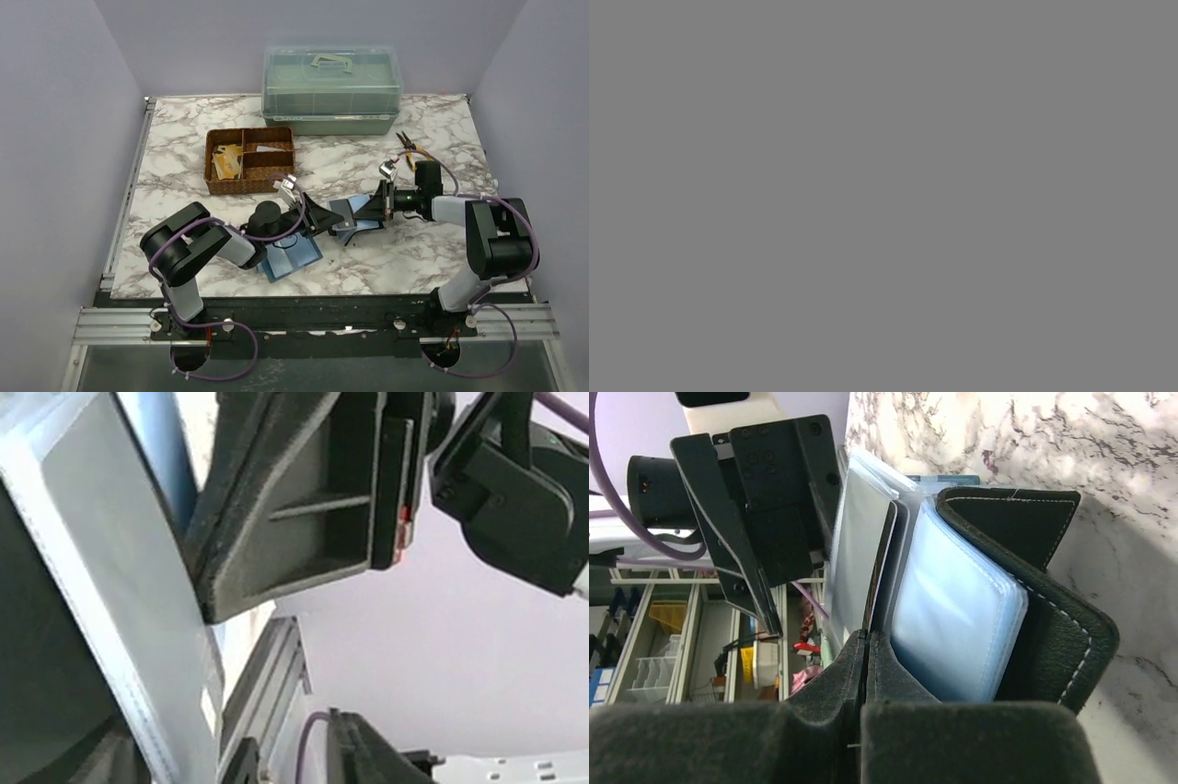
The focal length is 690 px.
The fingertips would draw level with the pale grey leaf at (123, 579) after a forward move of 1.3 cm.
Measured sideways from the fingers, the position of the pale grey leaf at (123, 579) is 2.1 cm left.
